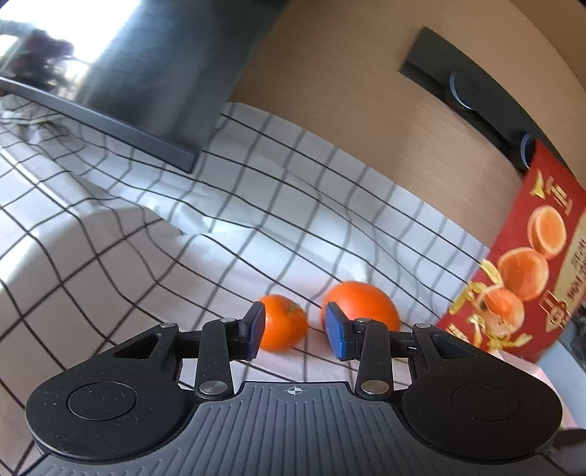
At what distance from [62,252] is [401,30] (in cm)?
44.2

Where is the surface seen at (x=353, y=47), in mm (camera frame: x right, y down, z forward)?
(79, -255, 288)

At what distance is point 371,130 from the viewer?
328 millimetres

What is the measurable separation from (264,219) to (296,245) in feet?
0.155

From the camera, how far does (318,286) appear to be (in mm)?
290

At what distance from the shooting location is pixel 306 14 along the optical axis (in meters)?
0.274

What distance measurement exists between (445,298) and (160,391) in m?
0.439

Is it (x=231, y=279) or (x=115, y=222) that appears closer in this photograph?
(x=115, y=222)

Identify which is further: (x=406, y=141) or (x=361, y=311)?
(x=406, y=141)

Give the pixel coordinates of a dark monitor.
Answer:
(139,73)

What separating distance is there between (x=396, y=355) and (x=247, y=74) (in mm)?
355

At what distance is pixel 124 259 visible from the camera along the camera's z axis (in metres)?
0.186

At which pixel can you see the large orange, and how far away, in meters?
(362, 305), 0.232 meters

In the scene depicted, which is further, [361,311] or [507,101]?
[507,101]

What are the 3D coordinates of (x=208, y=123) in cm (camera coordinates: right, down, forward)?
(-6.8, -9.5, 20.0)

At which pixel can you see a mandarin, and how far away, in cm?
(283,322), 20.0 cm

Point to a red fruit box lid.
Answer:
(531, 263)

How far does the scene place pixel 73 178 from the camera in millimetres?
178

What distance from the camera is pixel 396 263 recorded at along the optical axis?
34.7 centimetres

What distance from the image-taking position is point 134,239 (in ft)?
0.679

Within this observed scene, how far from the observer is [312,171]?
0.350m
